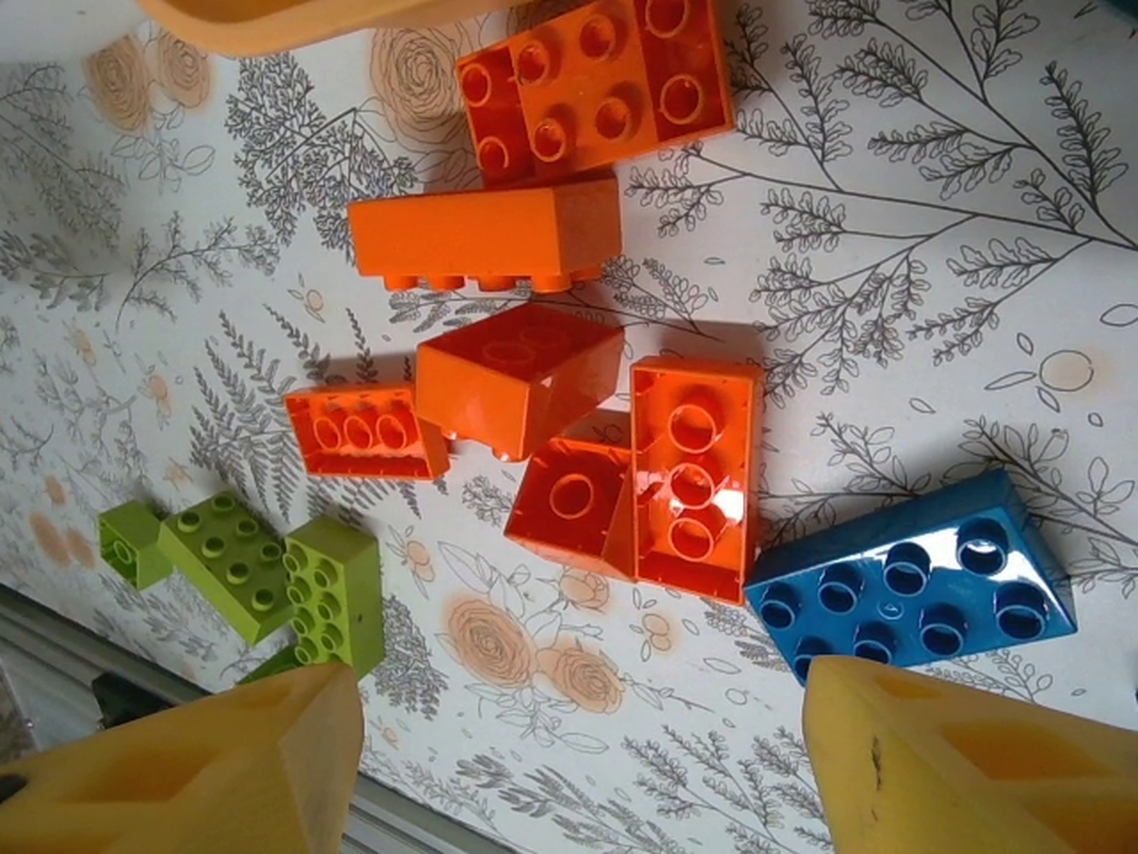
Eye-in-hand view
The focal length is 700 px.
Give a pixel on any orange bricks, and its distance along the optical axis in m.
Answer:
(532, 385), 0.151 metres
